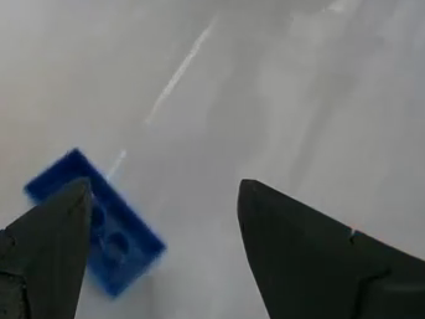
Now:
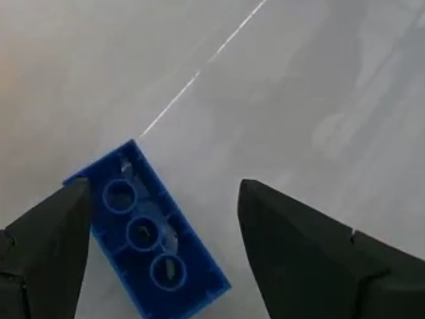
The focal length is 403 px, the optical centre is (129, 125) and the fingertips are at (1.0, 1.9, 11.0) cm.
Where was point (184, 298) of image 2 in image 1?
[132, 266]
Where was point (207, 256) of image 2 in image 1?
[149, 232]
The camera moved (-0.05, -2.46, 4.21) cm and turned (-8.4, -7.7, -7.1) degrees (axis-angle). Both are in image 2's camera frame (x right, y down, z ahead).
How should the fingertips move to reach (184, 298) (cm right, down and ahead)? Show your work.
Same point in image 1: (132, 266)
Lens distortion: small
With the camera's turn undone = (132, 266) rotated by (8.4, 7.7, 7.1) degrees = (172, 206)
Parallax in y = 206 - 298 = -92 px
Pixels from centre = 206 - 125 = 81 px
Depth = (focal length * move down - pixels from centre * move ahead) / parallax = (403 * (-2.46) - 81 * 4.21) / (-92) = (-991.38 - 341.01) / (-92) = -1332.39 / (-92) = 14.5 cm
Right of the camera = (x - centre x) * depth / focal length = (184 - 129) * 14.5 / 403 = 2.0 cm
Down from the camera = (y - centre y) * depth / focal length = (298 - 125) * 14.5 / 403 = 6.2 cm
From the fingertips = (right, down, depth) - fingertips = (2.0, 6.2, 14.5) - (1.0, 1.9, 11.0) = (1.0, 4.3, 3.5) cm
If I closed now, would that point be between the fingertips? no
